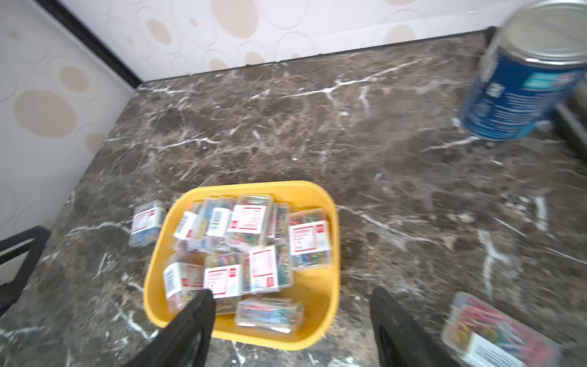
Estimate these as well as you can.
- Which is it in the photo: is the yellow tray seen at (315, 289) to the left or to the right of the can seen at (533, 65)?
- Left
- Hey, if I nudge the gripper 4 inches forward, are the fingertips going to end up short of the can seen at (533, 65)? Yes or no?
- Yes
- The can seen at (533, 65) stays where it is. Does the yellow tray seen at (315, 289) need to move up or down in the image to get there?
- Up
